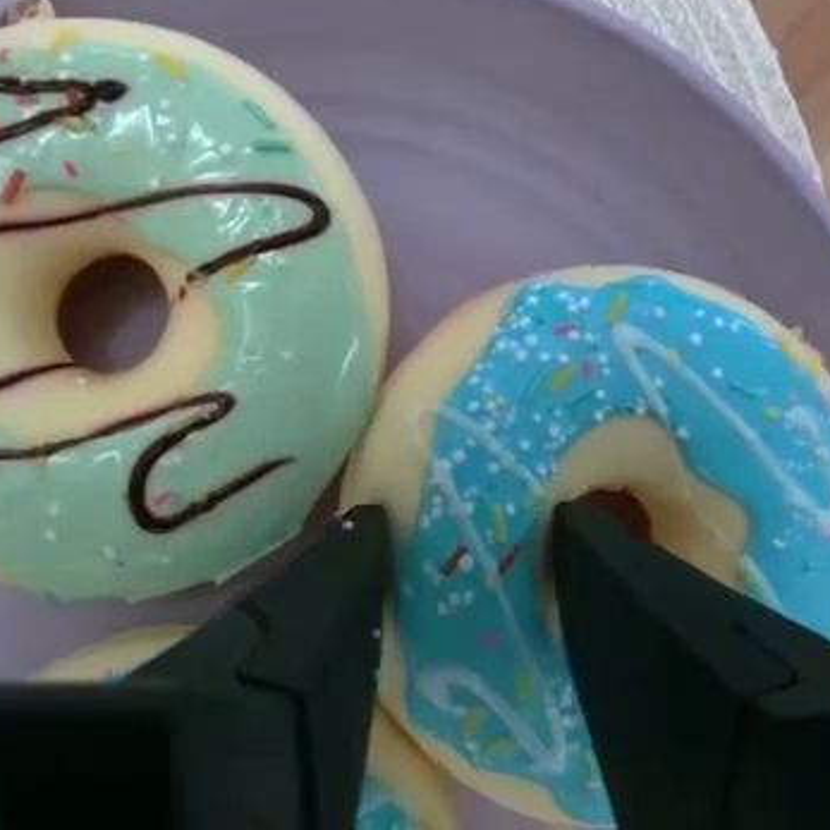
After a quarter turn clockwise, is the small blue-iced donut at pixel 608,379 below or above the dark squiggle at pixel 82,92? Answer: below
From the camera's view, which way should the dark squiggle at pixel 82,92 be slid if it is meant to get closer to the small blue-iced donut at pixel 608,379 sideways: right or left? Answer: right
